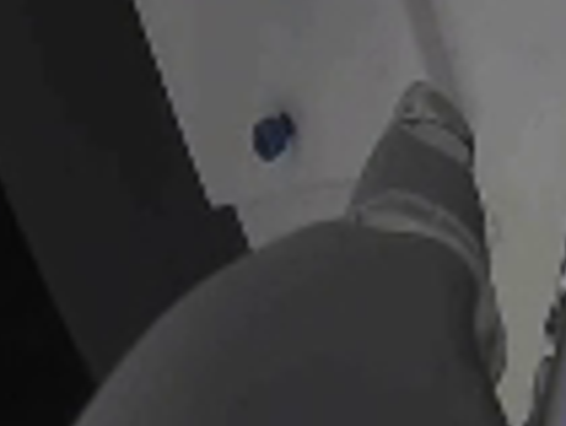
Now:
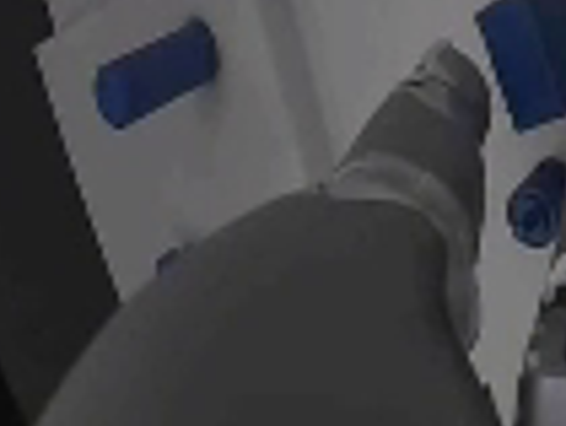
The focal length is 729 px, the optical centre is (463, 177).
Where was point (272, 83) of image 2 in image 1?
out of view
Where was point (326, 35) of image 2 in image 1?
out of view
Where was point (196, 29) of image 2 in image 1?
out of view
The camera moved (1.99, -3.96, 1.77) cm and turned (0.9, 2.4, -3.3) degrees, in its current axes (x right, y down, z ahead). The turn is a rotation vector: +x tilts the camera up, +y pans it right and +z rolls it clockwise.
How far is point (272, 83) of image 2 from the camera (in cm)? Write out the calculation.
Match in image 1: out of view, so can't triangulate
Depth ≈ 19.9 cm
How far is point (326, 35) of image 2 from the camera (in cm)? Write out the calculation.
Match in image 1: out of view, so can't triangulate
Depth ≈ 19.6 cm
